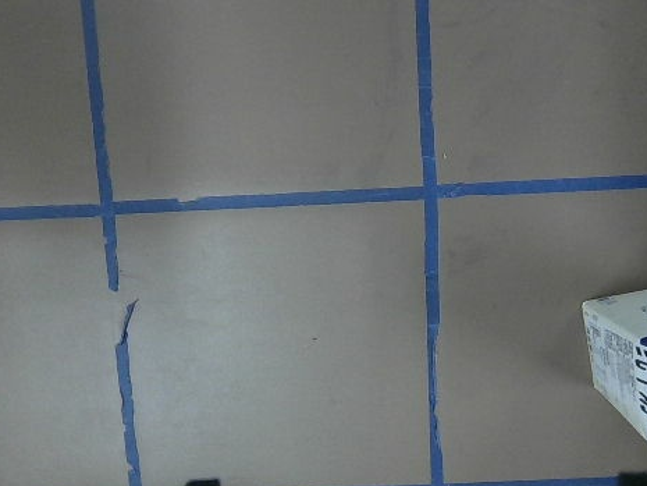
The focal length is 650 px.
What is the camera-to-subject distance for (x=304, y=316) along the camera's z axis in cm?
50.0

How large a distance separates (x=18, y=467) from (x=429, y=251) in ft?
1.23

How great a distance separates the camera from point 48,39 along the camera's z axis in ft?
1.60

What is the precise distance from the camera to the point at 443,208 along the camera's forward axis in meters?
0.48

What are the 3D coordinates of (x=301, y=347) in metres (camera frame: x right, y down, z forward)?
(-0.017, 0.081, 0.504)

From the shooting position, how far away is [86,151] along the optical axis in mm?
496

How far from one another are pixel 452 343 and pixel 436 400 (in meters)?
0.05

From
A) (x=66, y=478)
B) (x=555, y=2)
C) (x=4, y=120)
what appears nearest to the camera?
(x=555, y=2)

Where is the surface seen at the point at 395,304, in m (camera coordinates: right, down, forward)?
(0.056, 0.047, 0.494)

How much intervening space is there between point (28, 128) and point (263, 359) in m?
0.25

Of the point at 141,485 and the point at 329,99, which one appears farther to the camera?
the point at 141,485

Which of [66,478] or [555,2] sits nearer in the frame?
[555,2]

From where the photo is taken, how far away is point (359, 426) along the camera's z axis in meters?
0.51

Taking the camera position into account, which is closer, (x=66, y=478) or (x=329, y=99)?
(x=329, y=99)

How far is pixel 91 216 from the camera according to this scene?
1.648ft

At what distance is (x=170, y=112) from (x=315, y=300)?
17.6 centimetres

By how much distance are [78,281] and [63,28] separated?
18.7cm

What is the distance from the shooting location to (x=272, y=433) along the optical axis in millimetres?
515

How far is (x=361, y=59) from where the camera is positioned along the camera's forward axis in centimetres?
47.1

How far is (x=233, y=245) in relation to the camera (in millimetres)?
497

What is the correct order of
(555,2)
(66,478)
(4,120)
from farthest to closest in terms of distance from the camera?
(66,478) > (4,120) > (555,2)

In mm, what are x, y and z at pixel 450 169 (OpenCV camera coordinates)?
(94, -55, 477)

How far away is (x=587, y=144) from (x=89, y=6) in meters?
0.38
